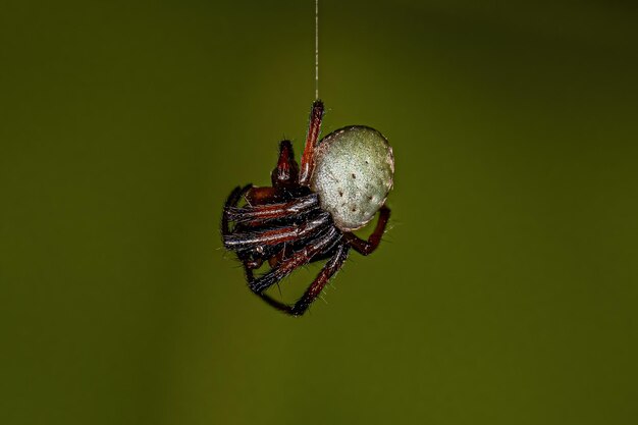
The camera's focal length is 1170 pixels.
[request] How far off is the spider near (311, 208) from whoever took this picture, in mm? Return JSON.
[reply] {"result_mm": 65}
